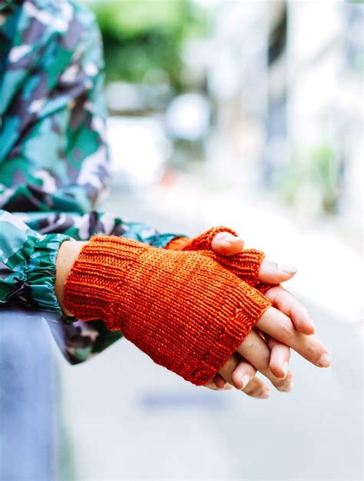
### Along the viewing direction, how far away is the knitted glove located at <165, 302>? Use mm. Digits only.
774

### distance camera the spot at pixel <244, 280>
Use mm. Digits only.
805

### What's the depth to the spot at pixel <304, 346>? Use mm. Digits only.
773

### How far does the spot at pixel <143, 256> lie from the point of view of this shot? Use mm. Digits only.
806

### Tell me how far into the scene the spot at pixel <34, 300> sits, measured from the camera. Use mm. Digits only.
801

